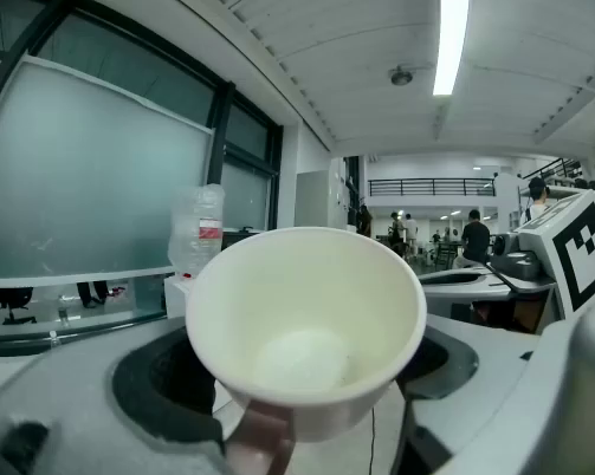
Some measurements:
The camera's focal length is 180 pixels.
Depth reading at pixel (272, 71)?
approximately 1.35 metres
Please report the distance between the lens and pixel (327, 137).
approximately 2.63 metres
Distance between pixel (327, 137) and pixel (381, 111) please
approximately 0.95 metres
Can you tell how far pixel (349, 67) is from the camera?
approximately 1.34 metres
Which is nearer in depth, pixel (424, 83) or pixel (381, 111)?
pixel (424, 83)
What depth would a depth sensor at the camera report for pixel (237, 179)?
approximately 1.67 metres
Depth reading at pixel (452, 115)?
approximately 1.47 metres
